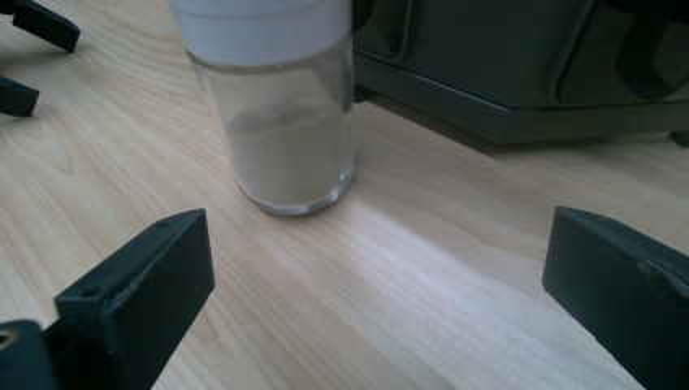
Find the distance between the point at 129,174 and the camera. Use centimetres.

17.2 centimetres from the camera.

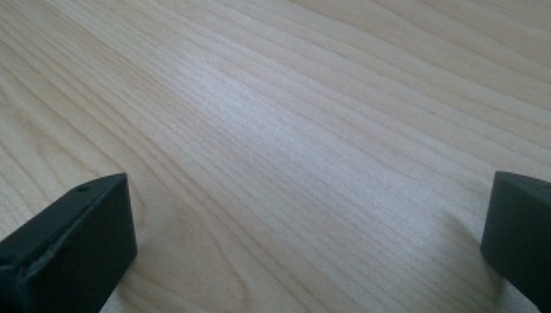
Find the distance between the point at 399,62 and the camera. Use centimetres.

13.8 centimetres from the camera.

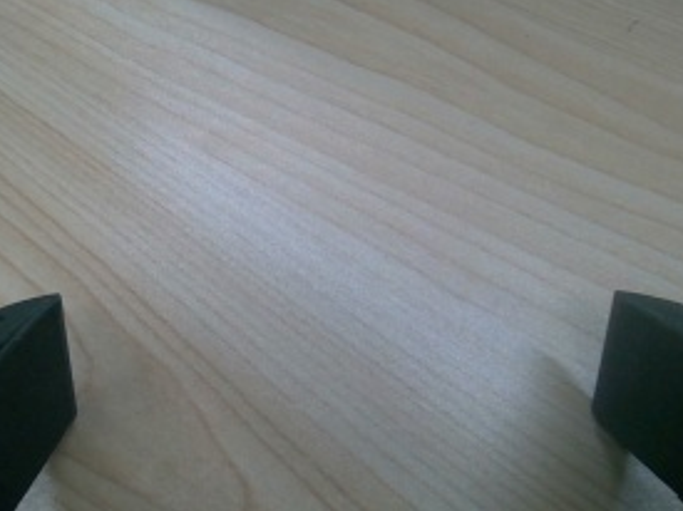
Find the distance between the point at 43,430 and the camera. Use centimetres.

7.2 centimetres from the camera.

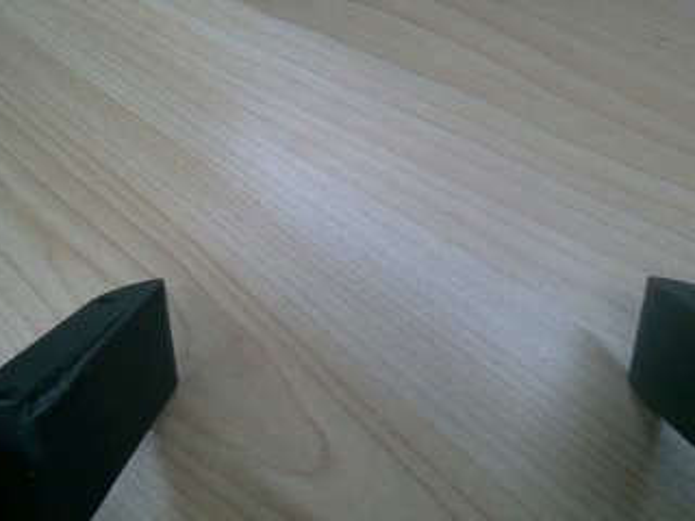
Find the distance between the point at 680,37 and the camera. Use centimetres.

15.6 centimetres from the camera.

